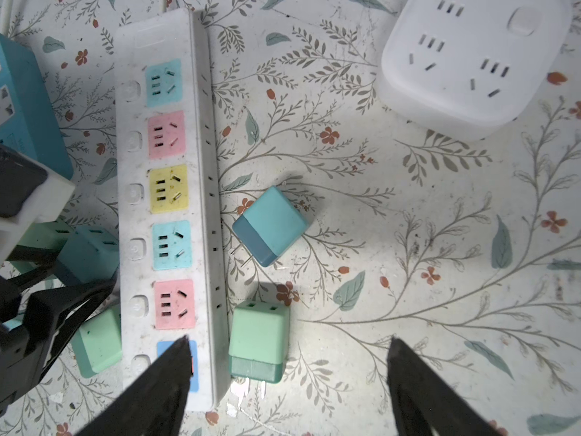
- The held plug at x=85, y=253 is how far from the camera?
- Approximately 21 cm
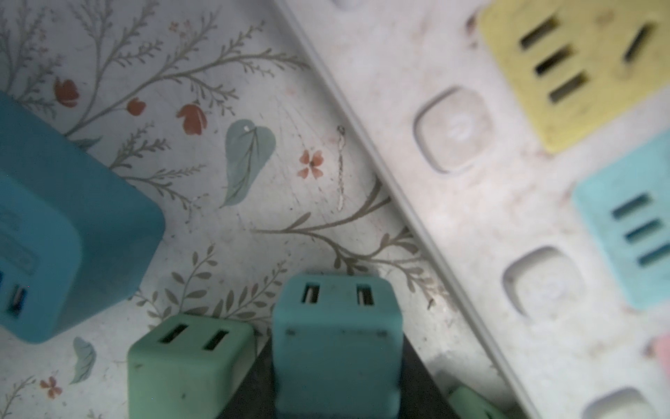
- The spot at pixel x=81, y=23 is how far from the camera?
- Approximately 9 cm
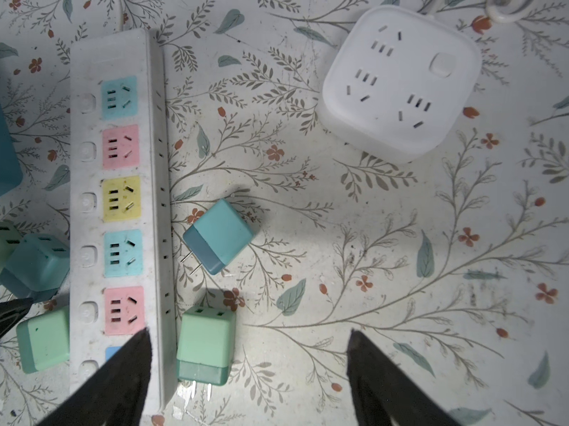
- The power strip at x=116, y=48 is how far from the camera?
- Approximately 19 cm
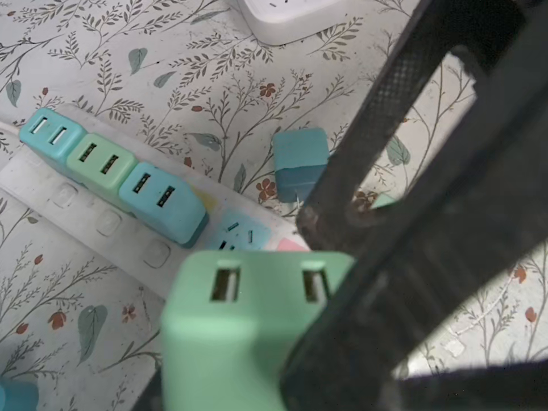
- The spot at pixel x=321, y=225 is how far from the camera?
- Approximately 10 cm
